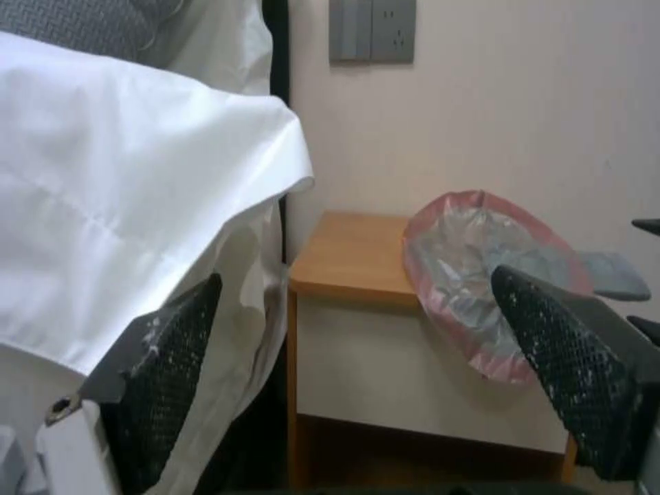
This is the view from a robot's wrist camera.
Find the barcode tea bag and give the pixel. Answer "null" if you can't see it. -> null
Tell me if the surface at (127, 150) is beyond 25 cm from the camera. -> No
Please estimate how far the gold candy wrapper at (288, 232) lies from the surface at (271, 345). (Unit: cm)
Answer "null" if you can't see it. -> null
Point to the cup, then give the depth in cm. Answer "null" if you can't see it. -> null
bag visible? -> Yes
